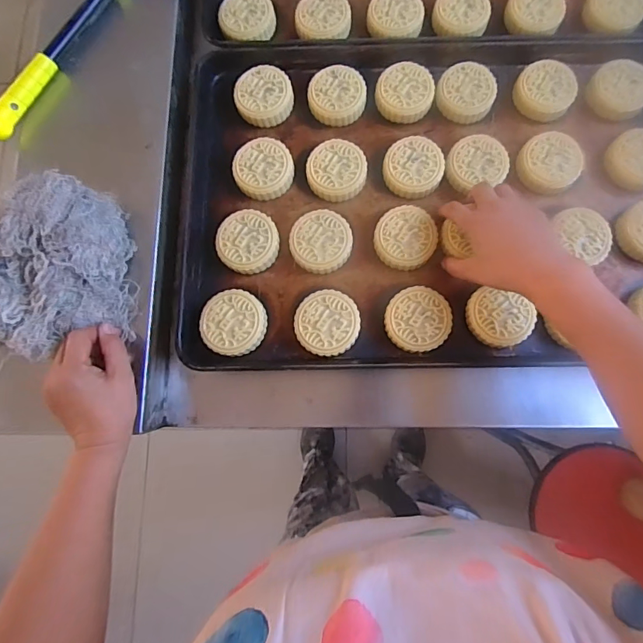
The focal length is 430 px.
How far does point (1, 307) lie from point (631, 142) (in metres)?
0.701

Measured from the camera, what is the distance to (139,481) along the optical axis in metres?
1.329

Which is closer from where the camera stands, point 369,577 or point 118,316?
point 369,577

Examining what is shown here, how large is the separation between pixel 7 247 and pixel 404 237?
1.324ft

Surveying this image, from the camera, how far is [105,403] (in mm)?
424

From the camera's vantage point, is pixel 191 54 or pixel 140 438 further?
pixel 140 438

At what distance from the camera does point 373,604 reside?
0.268 m

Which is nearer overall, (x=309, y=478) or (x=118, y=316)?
(x=118, y=316)

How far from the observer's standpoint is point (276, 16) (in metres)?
0.553

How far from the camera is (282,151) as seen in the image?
1.655 feet

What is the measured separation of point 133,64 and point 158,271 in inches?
10.45

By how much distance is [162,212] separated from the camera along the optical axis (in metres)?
0.508

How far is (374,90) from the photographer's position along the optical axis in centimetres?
51.5

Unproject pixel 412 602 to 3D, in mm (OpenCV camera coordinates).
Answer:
(55, 167, 266)

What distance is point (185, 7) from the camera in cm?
56.0

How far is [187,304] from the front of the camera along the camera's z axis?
0.489m

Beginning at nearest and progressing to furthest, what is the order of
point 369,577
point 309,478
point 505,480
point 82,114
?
1. point 369,577
2. point 82,114
3. point 309,478
4. point 505,480

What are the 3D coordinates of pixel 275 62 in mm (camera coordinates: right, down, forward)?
(-58, -332, 534)

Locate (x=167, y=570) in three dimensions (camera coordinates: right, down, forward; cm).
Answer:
(-46.1, 74.8, 138.1)

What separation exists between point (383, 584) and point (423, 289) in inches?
11.18

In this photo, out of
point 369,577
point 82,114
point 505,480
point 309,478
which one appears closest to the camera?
point 369,577

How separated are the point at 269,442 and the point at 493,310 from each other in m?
1.312

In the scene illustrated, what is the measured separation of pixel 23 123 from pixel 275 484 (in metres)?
1.403
